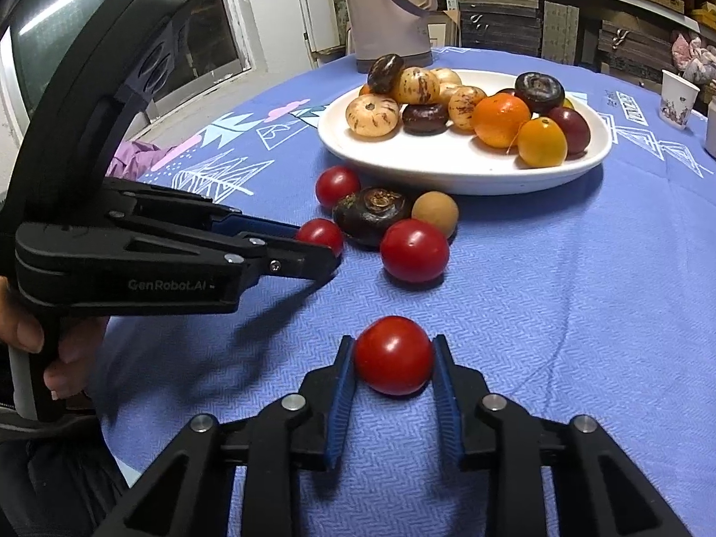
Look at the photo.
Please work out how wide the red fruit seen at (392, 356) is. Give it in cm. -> Approx. 3.0 centimetres.
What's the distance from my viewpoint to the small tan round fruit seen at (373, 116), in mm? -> Approx. 234 millimetres.
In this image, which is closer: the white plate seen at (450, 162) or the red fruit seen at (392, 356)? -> The red fruit.
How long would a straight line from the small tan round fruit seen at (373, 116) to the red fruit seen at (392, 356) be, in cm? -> Approx. 20.6 centimetres.
